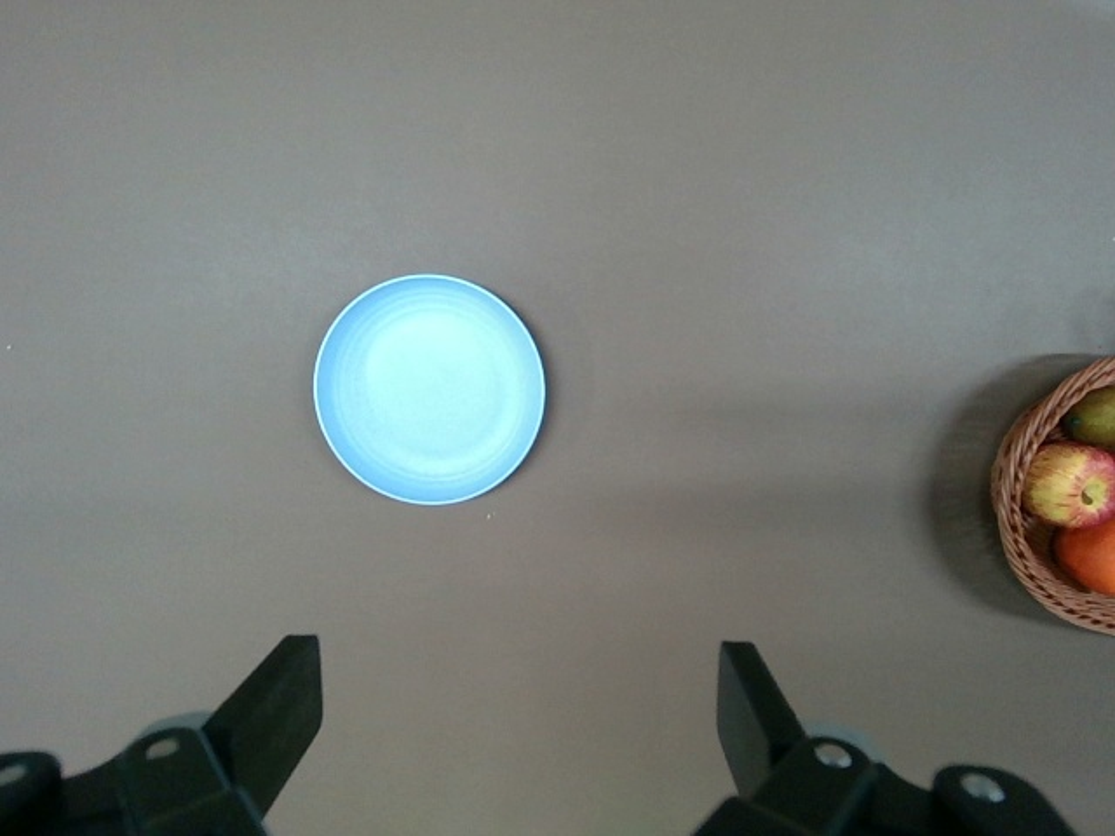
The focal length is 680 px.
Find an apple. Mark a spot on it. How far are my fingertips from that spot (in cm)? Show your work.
Where the fingertips would meet: at (520, 680), depth ~ 16.4 cm
Apple: at (1070, 479), depth ~ 53.3 cm
Forward = object depth - fingertip depth = 53.3 - 16.4 = 36.9 cm
Right of the fingertips ~ 41.5 cm
Down from the fingertips ~ -1.9 cm
Total distance = sqrt(forward**2 + right**2 + down**2) = sqrt(36.9**2 + 41.5**2 + (-1.9)**2) = 55.6 cm
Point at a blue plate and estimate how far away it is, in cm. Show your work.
Location: (427, 375)
Opposite edges: (314, 390), (544, 390)
Apparent span = 544 - 314 = 230 px
Physical span ~ 19.9 cm
Distance = focal length * physical span / apparent span = 680 * 19.9 / 230 = 58.8 cm
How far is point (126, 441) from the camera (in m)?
0.609
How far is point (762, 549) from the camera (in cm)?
61.8
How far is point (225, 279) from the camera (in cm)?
58.8
